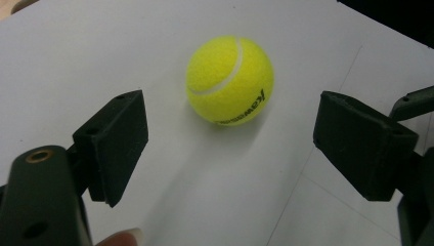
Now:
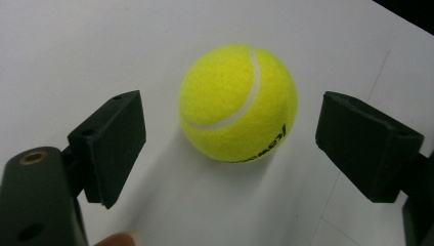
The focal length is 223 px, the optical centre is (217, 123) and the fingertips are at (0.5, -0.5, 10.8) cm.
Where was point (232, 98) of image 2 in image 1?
[223, 69]
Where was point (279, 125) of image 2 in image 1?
[258, 89]
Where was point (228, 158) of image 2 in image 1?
[222, 116]
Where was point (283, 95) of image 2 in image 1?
[259, 67]
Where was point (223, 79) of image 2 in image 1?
[216, 56]
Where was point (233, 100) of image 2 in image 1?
[224, 70]
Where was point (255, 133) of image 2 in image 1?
[240, 93]
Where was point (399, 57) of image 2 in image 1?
[370, 52]
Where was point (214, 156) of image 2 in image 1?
[212, 116]
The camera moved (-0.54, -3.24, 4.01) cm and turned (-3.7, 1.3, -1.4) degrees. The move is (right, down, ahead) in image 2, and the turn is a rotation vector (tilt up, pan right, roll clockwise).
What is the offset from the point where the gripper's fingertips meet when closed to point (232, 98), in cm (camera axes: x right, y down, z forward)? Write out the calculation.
Match in image 1: (223, 69)
Lens distortion: small
Corrected for the turn = (223, 69) rotated by (3.7, -1.3, 1.4) degrees = (220, 54)
Parallax in y = 54 - 98 = -44 px
Pixels from centre = 54 - 123 = -69 px
Depth = (focal length * move down - pixels from centre * move ahead) / parallax = (223 * (-3.24) - (-69) * 4.01) / (-44) = (-722.52 - (-276.69)) / (-44) = -445.83 / (-44) = 10.1 cm
Right of the camera = (x - centre x) * depth / focal length = (232 - 217) * 10.1 / 223 = 0.7 cm
Down from the camera = (y - centre y) * depth / focal length = (98 - 123) * 10.1 / 223 = -1.1 cm
From the fingertips = (right, down, depth) - fingertips = (0.7, -1.1, 10.1) - (0.5, -0.5, 10.8) = (0.2, -0.6, -0.7) cm
If I closed now, would that point be between the fingertips? yes
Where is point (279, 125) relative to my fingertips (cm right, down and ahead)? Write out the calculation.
Match in image 1: (258, 89)
Lens distortion: small
Corrected for the turn = (258, 89) rotated by (3.7, -1.3, 1.4) degrees = (254, 75)
Parallax in y = 75 - 125 = -50 px
Pixels from centre = 75 - 123 = -48 px
Depth = (focal length * move down - pixels from centre * move ahead) / parallax = (223 * (-3.24) - (-48) * 4.01) / (-50) = (-722.52 - (-192.48)) / (-50) = -530.04 / (-50) = 10.6 cm
Right of the camera = (x - centre x) * depth / focal length = (279 - 217) * 10.6 / 223 = 2.9 cm
Down from the camera = (y - centre y) * depth / focal length = (125 - 123) * 10.6 / 223 = 0.1 cm
From the fingertips = (right, down, depth) - fingertips = (2.9, 0.1, 10.6) - (0.5, -0.5, 10.8) = (2.4, 0.6, -0.2) cm
If I closed now, would that point be between the fingertips? maybe
